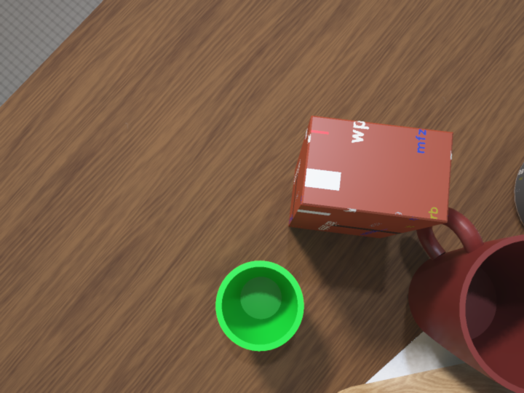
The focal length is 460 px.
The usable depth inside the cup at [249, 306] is 0.057 m.
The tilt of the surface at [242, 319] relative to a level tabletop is 80°.
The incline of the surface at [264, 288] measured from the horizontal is 0°.
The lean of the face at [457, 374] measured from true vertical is 0°.
